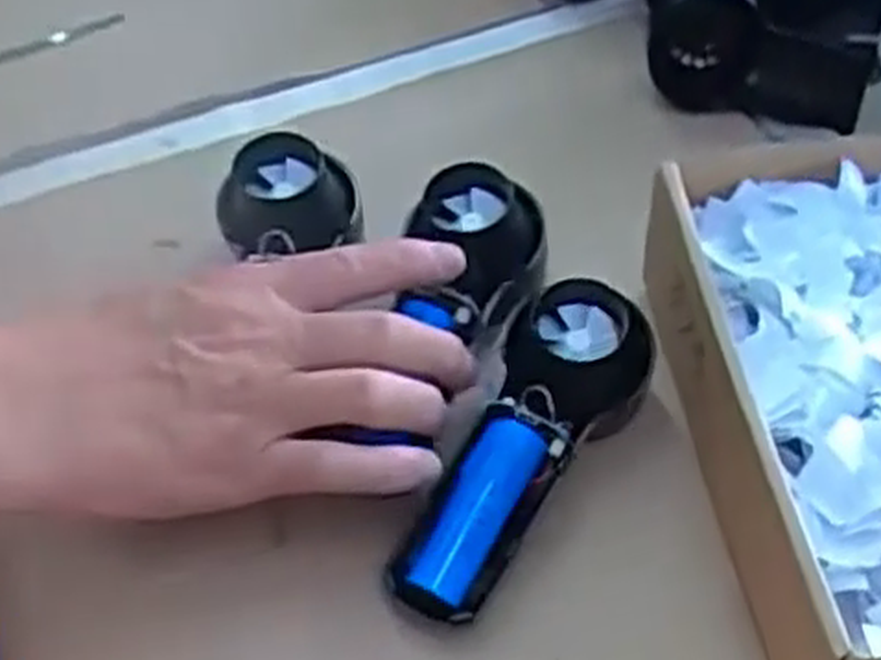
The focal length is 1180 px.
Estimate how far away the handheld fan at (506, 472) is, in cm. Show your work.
Edge pixels: (615, 289), (445, 623)
True size ~ 14.3 cm
Size in pixels = sqrt((615 - 445)**2 + (623 - 289)**2) = 375 px
Depth = focal length * true size / size in pixels = 1180 * 14.3 / 375 = 45.0 cm
